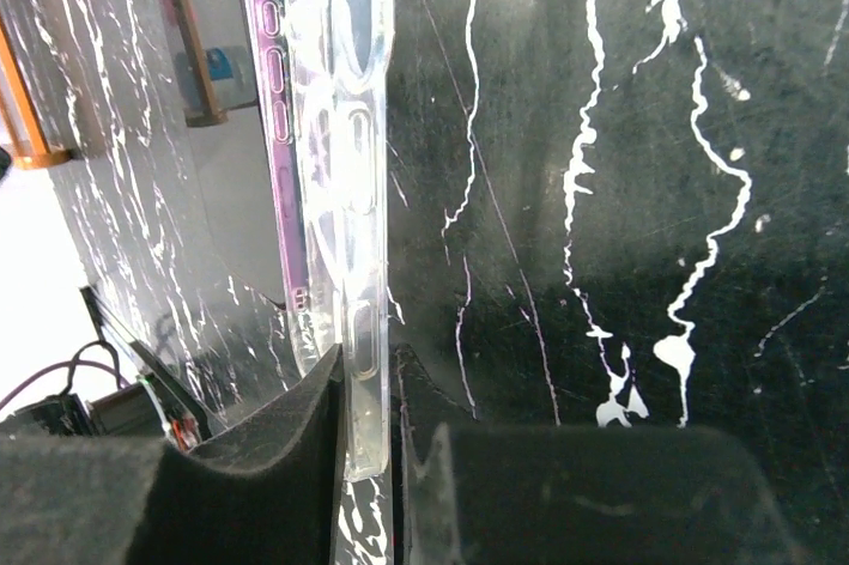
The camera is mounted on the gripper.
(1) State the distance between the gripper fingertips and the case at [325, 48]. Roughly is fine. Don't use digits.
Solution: eighty-two millimetres
